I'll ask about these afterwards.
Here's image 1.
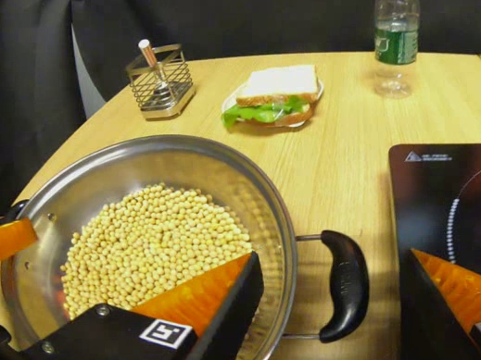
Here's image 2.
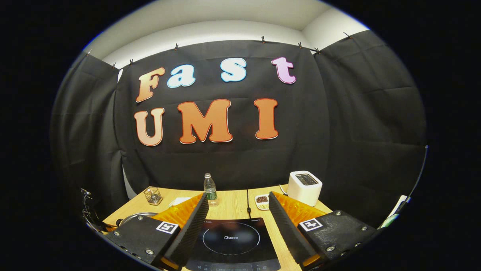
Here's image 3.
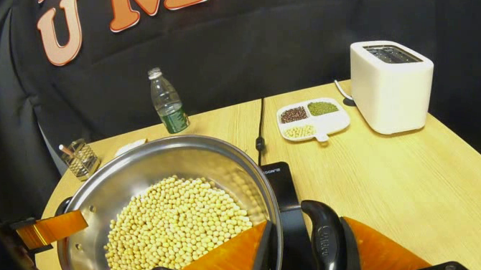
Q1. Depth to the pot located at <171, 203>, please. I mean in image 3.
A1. ~0.246 m

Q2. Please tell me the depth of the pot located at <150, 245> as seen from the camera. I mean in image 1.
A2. ~0.251 m

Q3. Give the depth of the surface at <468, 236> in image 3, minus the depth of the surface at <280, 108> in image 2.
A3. -0.640 m

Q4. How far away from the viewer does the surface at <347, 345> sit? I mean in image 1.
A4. ~0.165 m

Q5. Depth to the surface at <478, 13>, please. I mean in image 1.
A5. ~0.338 m

